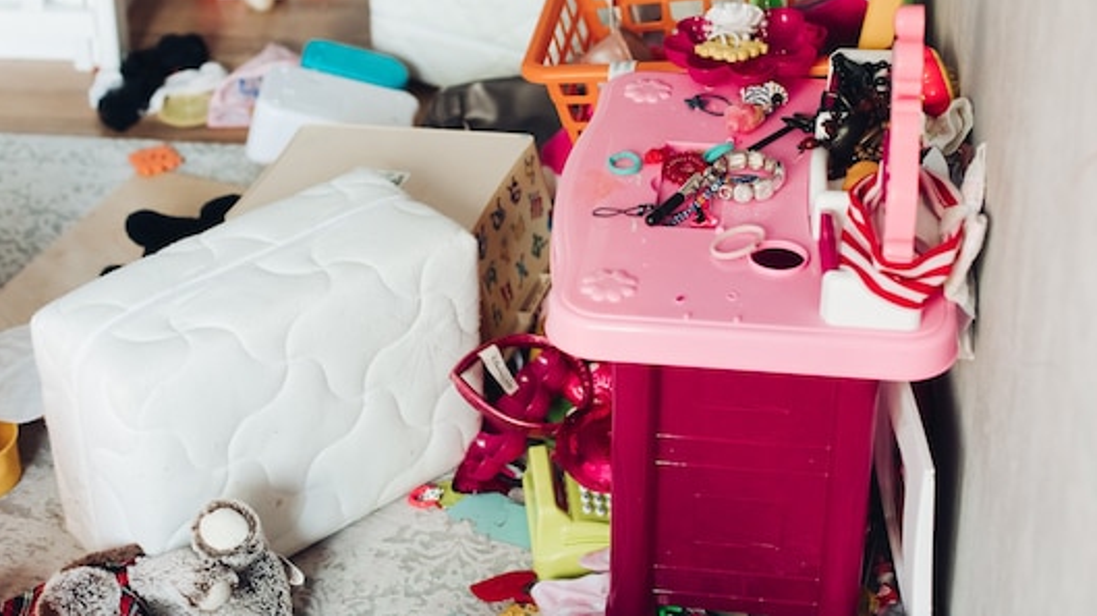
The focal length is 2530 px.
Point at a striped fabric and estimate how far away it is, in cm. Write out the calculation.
Pixel: (901, 272)
Endpoints: (886, 299), (921, 169)
Size in pixels = sqrt((921 - 886)^2 + (299 - 169)^2) = 135 px
Actual size ≈ 12.0 cm
Depth = focal length * actual size / size in pixels = 2530 * 12.0 / 135 = 224.9 cm
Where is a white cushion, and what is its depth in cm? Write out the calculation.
Pixel: (264, 370)
Endpoints: (57, 457), (475, 283)
Size in pixels = sqrt((475 - 57)^2 + (457 - 283)^2) = 453 px
Actual size ≈ 46.3 cm
Depth = focal length * actual size / size in pixels = 2530 * 46.3 / 453 = 258.6 cm
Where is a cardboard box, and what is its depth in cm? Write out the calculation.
Pixel: (448, 187)
Endpoints: (295, 133), (544, 241)
Size in pixels = sqrt((544 - 295)^2 + (241 - 133)^2) = 271 px
Actual size ≈ 31.8 cm
Depth = focal length * actual size / size in pixels = 2530 * 31.8 / 271 = 296.9 cm
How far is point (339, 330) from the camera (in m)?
2.584
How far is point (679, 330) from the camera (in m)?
2.256
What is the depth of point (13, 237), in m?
3.217
